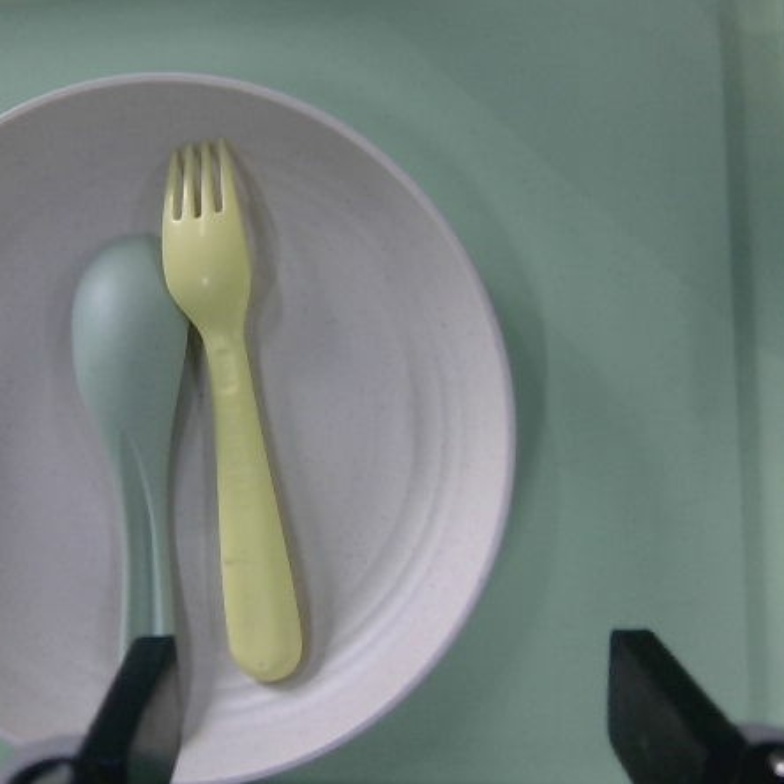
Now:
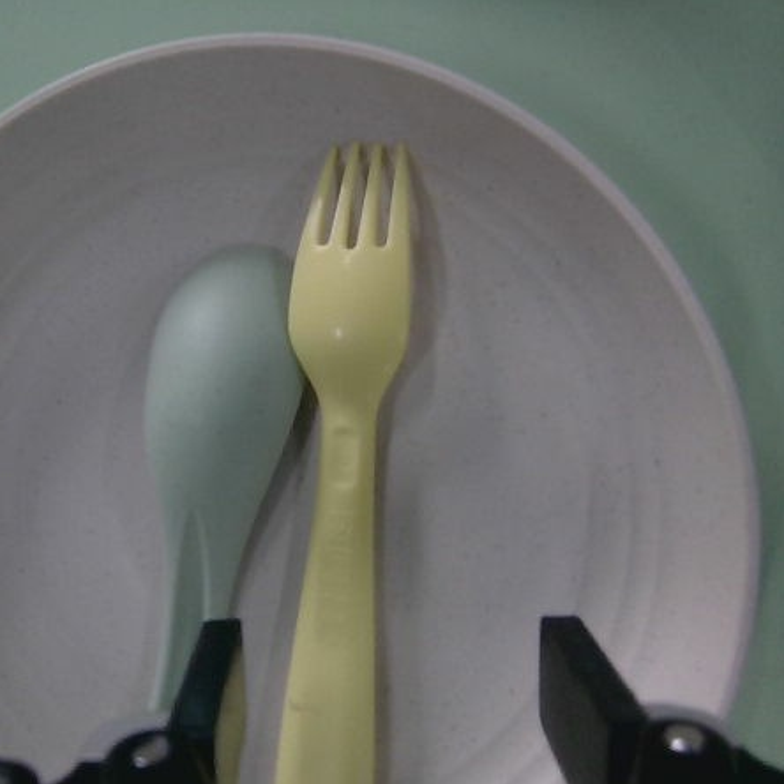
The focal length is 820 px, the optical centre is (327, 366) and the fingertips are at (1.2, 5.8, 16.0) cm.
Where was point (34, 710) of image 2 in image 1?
[37, 621]
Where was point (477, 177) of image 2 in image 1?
[278, 152]
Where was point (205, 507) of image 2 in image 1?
[133, 427]
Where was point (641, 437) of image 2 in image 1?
[430, 310]
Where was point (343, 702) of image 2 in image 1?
[263, 551]
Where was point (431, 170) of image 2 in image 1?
[247, 154]
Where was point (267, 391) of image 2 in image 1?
[161, 334]
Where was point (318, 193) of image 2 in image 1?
[169, 184]
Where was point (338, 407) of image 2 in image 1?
[214, 334]
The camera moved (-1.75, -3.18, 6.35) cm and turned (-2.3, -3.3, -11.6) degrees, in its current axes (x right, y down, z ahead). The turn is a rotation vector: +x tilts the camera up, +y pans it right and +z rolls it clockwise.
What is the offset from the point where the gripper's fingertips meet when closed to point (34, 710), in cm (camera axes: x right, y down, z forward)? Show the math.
In image 1: (37, 621)
Lens distortion: small
Without the rotation = (37, 621) rotated by (2.3, 3.3, 11.6) degrees = (51, 524)
Shift in y = 524 - 710 = -186 px
Pixels from centre = 524 - 366 = 158 px
Depth = (focal length * move down - pixels from centre * move ahead) / shift = (820 * (-3.18) - 158 * 6.35) / (-186) = (-2607.6 - 1003.3) / (-186) = -3610.9 / (-186) = 19.4 cm
Right of the camera = (x - centre x) * depth / focal length = (34 - 327) * 19.4 / 820 = -6.9 cm
Down from the camera = (y - centre y) * depth / focal length = (710 - 366) * 19.4 / 820 = 8.1 cm
Offset = (right, down, depth) - fingertips = (-6.9, 8.1, 19.4) - (1.2, 5.8, 16.0) = (-8.1, 2.3, 3.4) cm
Between the fingers? no
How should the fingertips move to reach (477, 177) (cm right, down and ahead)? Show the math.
In image 1: (278, 152)
Lens distortion: small
Without the rotation = (278, 152) rotated by (2.3, 3.3, 11.6) degrees = (373, 116)
Shift in x = 373 - 477 = -104 px
Pixels from centre = 373 - 327 = 46 px
Depth = (focal length * move right - pixels from centre * move ahead) / shift = (820 * (-1.75) - 46 * 6.35) / (-104) = (-1435 - 292.1) / (-104) = -1727.1 / (-104) = 16.6 cm
Right of the camera = (x - centre x) * depth / focal length = (477 - 327) * 16.6 / 820 = 3.0 cm
Down from the camera = (y - centre y) * depth / focal length = (177 - 366) * 16.6 / 820 = -3.8 cm
Offset = (right, down, depth) - fingertips = (3.0, -3.8, 16.6) - (1.2, 5.8, 16.0) = (1.8, -9.6, 0.6) cm
Between the fingers? no
